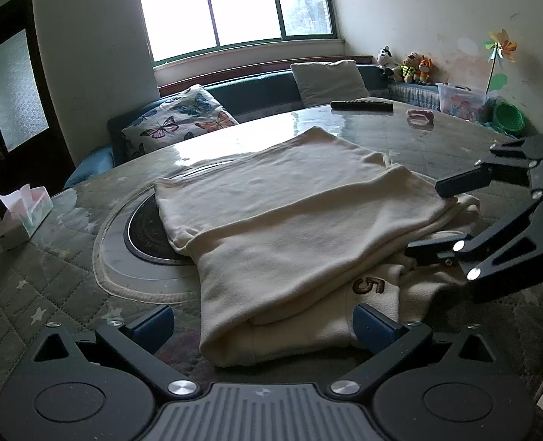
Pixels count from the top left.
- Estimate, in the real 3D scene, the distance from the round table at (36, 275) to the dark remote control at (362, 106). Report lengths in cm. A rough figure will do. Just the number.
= 74
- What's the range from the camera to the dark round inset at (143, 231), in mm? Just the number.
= 300
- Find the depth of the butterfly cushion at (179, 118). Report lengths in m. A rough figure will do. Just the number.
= 1.50
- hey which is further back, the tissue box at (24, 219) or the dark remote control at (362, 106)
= dark remote control
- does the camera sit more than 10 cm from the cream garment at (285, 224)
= Yes.
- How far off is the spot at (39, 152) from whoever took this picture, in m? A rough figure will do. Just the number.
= 1.56
